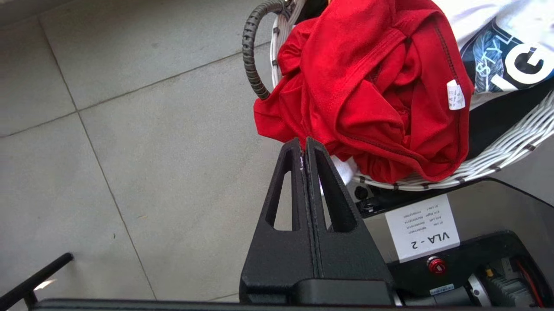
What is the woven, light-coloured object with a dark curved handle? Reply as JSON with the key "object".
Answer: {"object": "basket"}
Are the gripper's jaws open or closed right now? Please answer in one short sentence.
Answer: The gripper is closed, or very nearly so.
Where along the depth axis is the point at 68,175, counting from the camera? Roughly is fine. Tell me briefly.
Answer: Roughly 717 millimetres.
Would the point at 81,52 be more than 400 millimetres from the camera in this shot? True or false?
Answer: True
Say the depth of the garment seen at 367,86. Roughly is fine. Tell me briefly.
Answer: 259 millimetres from the camera.
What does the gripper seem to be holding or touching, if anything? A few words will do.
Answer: Seemingly the edge of the red fabric
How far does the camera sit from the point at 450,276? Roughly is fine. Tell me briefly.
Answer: 477 millimetres or so.
